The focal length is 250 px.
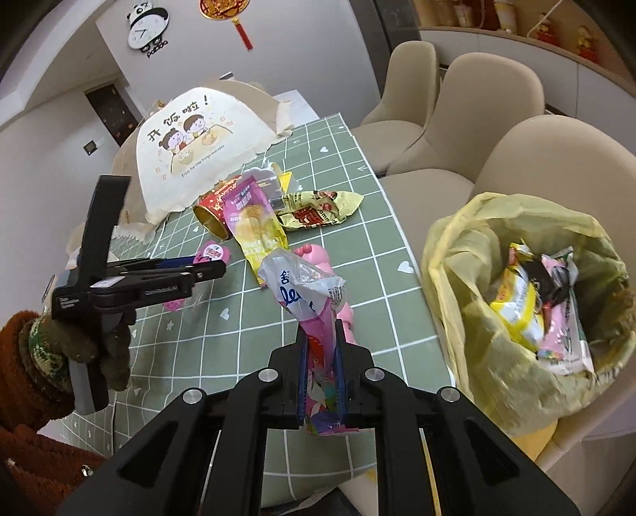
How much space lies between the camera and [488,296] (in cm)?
17.8

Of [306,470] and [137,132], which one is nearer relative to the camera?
[306,470]

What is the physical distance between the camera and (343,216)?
275mm

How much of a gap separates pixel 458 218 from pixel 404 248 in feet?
0.208

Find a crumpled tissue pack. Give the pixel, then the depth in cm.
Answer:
[308, 301], 9.9 cm

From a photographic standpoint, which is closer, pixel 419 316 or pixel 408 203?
pixel 419 316

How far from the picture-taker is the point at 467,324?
6.23 inches

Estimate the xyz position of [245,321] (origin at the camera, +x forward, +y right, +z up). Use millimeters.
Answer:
(245, -76, -57)

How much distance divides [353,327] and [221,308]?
0.155 metres

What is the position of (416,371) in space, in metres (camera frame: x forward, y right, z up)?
(0.164, 0.074, -0.080)

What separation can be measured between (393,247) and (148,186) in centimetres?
52.1

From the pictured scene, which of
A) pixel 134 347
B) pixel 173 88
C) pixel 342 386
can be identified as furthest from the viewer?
pixel 173 88

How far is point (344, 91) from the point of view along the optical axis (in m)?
1.610

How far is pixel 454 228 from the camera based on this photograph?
191 millimetres

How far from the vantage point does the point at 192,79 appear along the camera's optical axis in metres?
1.298

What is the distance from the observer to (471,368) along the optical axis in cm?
14.9

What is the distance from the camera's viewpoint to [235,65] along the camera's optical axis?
1.304 metres

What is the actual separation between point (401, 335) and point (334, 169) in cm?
27.2

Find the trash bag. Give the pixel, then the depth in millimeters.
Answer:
(469, 278), 167 millimeters
